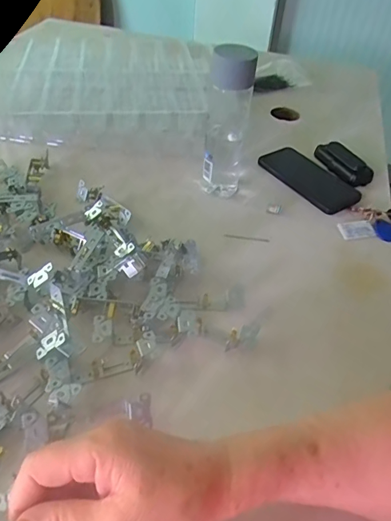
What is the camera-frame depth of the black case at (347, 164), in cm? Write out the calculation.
Edges: (318, 145), (368, 184)
Real span parallel to the image plane ≈ 10.4 cm
Span in the image = √((368 - 318)² + (184 - 145)²) = 63 px
Focal length ≈ 420 px
Distance from the camera = focal length × real span / span in the image = 420 × 10.4 / 63 = 69.3 cm
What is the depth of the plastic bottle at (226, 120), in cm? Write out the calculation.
Edges: (236, 43), (215, 194)
Real span parallel to the image plane ≈ 20.5 cm
Span in the image = √((236 - 215)² + (194 - 43)²) = 152 px
Distance from the camera = focal length × real span / span in the image = 420 × 20.5 / 152 = 56.6 cm
